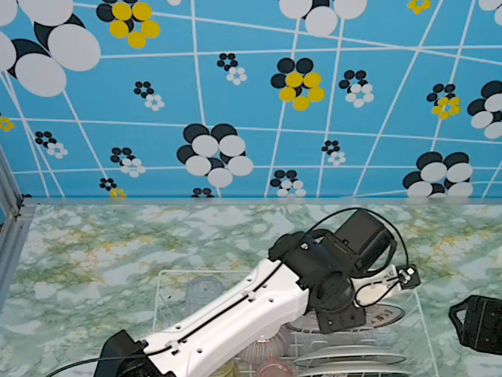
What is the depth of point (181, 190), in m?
1.25
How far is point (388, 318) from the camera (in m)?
0.95
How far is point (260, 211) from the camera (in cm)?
120.7
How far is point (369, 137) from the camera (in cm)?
114.0
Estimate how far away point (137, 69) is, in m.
1.02
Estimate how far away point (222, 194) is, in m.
1.26
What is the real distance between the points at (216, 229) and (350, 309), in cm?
48.9
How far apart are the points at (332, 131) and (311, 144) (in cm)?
5.1
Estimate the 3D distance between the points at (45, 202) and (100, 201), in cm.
12.4
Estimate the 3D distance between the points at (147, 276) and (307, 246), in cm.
57.3
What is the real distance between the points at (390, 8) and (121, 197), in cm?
68.9
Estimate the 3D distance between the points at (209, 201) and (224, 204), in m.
0.04
